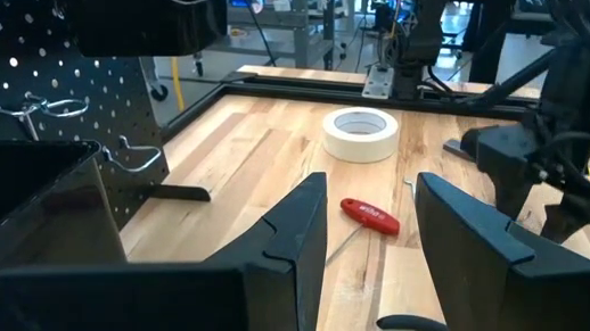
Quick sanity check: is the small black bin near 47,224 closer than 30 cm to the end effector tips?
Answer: Yes.
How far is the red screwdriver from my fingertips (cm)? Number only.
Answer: 31.9
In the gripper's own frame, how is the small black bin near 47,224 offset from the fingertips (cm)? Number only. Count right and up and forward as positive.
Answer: (-15.8, -5.1, 5.7)
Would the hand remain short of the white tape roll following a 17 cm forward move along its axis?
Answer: Yes.
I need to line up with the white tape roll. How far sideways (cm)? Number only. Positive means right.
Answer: -1.0
